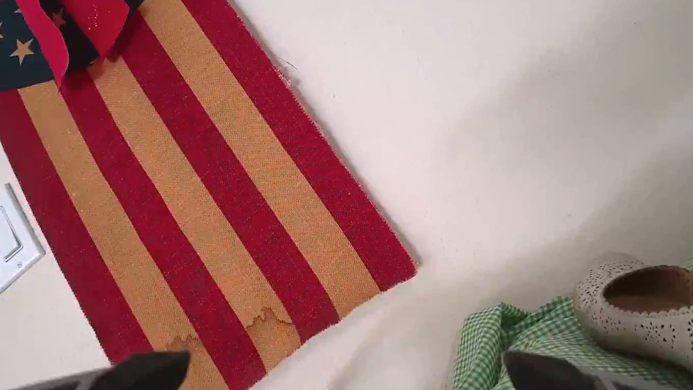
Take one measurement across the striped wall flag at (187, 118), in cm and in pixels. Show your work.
Real size ≈ 33.6 cm
Opposite edges: (39, 225), (269, 60)
Size in the image = √((269 - 39)² + (225 - 60)²) = 283 px
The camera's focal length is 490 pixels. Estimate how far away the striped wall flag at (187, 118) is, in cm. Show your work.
Depth = focal length · real size / size in the image = 490 · 33.6 / 283 = 58.2 cm
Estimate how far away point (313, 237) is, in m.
0.533
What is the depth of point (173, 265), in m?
0.548
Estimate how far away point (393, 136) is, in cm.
53.7
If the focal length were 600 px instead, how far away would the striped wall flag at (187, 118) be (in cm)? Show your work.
Depth = focal length · real size / size in the image = 600 · 33.6 / 283 = 71.2 cm
